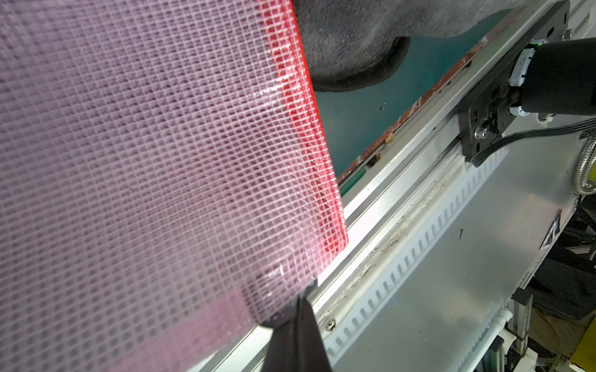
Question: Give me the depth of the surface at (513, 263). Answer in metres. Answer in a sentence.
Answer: The surface at (513, 263) sits about 0.434 m away.

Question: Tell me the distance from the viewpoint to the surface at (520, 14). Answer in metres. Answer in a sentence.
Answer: The camera is 0.226 m from the surface at (520, 14).

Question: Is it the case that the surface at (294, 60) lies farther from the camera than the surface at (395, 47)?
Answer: No

